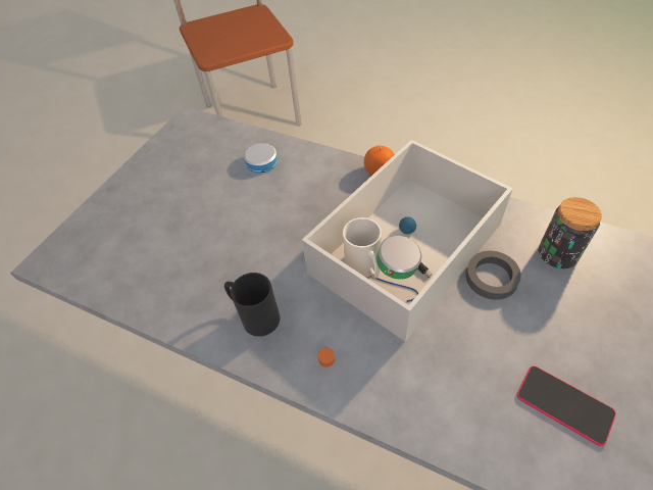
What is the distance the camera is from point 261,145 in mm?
1268

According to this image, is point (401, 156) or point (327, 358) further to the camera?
point (401, 156)

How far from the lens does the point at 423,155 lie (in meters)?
1.11

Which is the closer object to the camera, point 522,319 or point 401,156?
point 522,319

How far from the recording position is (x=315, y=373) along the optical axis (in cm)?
90.9

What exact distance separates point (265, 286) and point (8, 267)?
5.347 ft

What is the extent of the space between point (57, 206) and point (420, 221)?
1.84 m

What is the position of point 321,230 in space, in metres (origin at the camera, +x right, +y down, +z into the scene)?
(-0.008, -0.030, 0.983)

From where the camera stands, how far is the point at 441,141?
2361mm

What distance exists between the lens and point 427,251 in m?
1.06

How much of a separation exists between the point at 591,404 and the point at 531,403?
104mm

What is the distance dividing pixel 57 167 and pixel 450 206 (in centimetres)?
208.1

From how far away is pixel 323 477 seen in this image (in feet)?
4.79

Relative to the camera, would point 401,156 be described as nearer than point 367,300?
No

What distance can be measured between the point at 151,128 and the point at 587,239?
2.25 meters

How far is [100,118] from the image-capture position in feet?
8.65

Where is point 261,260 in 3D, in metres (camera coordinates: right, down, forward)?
(-0.144, 0.035, 1.080)

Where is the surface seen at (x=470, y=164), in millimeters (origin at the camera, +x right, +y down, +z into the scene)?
(685, -379, 2247)

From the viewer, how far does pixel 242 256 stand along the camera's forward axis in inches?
42.92

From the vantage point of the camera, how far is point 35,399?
1.68 meters

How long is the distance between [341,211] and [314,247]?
114mm
